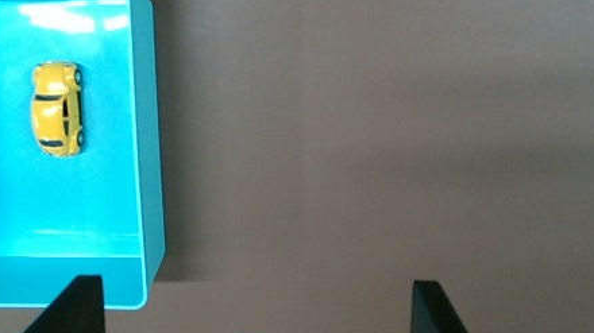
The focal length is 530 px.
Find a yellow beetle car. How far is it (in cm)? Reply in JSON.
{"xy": [58, 127], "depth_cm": 56.1}
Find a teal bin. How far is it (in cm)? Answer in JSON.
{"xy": [7, 220], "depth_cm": 61.7}
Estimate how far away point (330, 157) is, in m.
0.590
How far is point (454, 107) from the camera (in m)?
0.577
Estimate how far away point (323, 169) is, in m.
0.593
